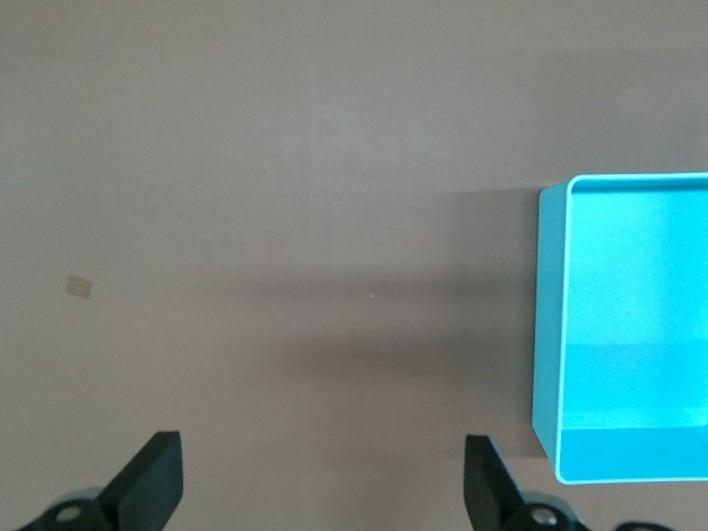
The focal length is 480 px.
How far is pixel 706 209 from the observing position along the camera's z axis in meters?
0.551

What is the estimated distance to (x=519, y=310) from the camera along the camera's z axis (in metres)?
0.574

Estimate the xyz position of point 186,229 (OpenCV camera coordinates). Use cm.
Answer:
(-19.7, -4.2, 56.8)

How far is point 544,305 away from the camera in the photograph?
0.540 m

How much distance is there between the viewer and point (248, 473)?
0.609 m

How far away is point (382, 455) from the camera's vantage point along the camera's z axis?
602mm

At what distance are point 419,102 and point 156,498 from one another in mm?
499

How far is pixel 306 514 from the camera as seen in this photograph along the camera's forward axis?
2.019 feet

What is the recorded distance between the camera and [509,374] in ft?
1.919

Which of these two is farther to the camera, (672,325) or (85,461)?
(85,461)

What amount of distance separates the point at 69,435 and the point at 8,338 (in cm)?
14.2

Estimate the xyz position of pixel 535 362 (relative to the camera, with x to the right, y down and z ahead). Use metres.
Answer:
(0.220, 0.118, 0.577)

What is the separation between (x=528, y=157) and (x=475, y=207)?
0.267 feet

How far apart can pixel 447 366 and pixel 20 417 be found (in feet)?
1.768

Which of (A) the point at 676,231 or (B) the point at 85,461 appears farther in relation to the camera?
(B) the point at 85,461

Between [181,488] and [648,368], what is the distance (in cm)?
59.7

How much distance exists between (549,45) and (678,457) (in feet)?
1.578

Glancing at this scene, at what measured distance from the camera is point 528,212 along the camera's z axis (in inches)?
21.97

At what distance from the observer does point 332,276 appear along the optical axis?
1.879ft

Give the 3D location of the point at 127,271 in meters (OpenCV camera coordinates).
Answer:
(-0.270, 0.007, 0.576)

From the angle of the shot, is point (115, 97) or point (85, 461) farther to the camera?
point (85, 461)
